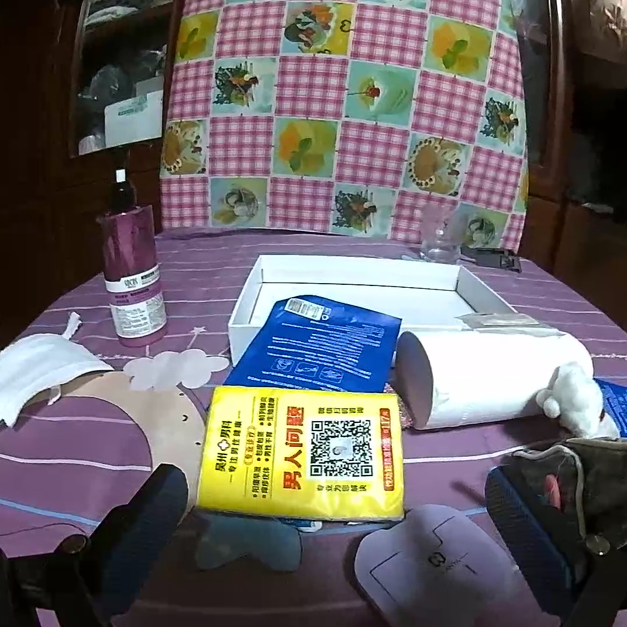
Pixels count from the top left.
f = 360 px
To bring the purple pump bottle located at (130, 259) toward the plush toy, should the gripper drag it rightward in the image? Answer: yes
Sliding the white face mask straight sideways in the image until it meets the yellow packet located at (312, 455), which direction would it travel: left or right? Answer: right
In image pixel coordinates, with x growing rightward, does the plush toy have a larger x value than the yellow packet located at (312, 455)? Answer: yes
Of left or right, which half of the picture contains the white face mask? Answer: left
